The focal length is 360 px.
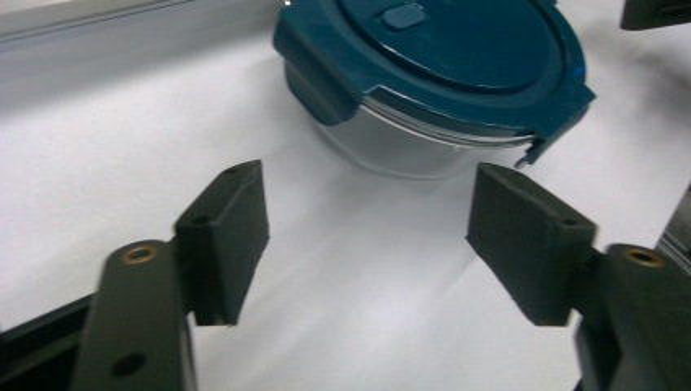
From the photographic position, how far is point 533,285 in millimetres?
84

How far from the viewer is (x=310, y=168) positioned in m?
0.18

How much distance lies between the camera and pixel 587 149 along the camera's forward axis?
253 millimetres

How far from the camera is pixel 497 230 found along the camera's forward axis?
9.8 cm

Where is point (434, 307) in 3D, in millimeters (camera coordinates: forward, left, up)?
(163, -41, -51)

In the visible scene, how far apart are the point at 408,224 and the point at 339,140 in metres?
0.06

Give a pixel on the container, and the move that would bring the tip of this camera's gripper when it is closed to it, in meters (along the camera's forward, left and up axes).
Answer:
(440,74), offset (0.028, -0.032, 0.042)

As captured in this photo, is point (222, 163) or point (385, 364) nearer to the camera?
point (385, 364)

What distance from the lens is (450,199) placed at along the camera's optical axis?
196mm

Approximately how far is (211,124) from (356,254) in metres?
0.10

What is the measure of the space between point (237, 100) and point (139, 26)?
7.4 cm

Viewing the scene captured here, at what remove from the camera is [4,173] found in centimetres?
14.3

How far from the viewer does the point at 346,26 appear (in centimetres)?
13.9

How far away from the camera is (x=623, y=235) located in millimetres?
217

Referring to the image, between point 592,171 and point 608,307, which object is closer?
point 608,307

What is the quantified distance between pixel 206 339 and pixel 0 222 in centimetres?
9.1

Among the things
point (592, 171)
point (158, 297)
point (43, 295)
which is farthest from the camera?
point (592, 171)

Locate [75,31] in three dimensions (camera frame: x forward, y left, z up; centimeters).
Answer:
(18.7, 14.4, 8.8)
